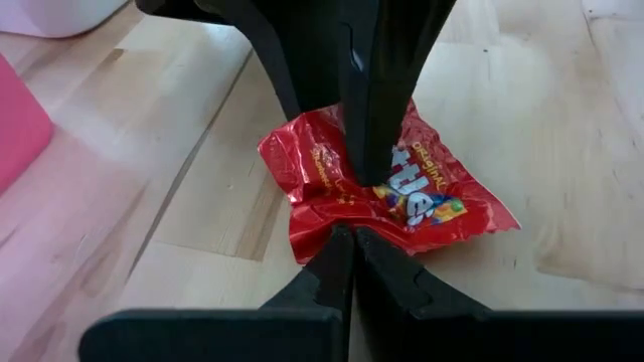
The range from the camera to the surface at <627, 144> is 12 cm.
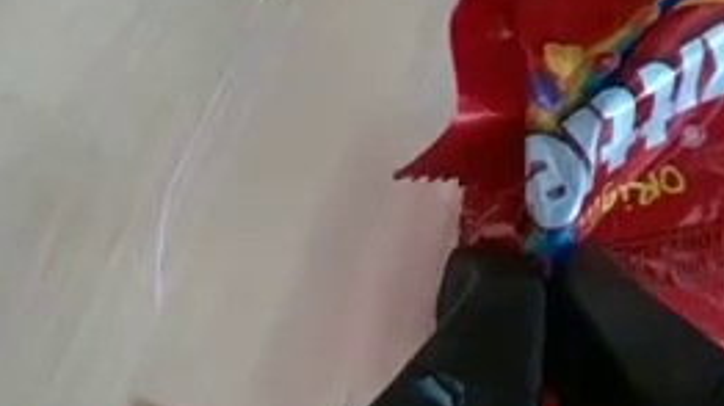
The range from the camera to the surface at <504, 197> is 10 cm.
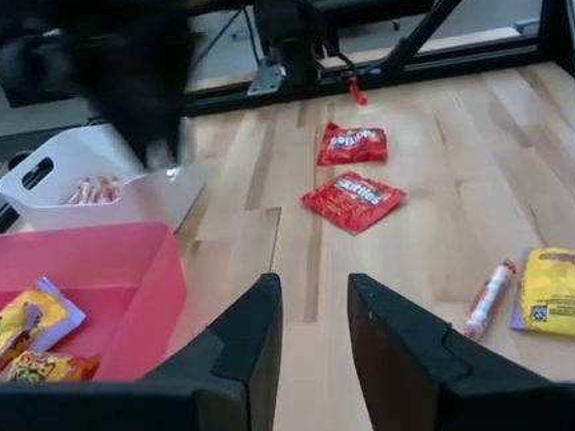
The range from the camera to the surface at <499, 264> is 34 cm.
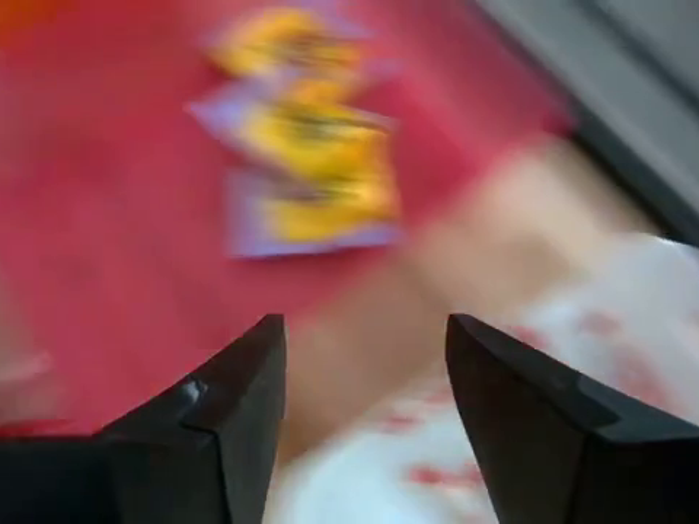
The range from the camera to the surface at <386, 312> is 26 cm.
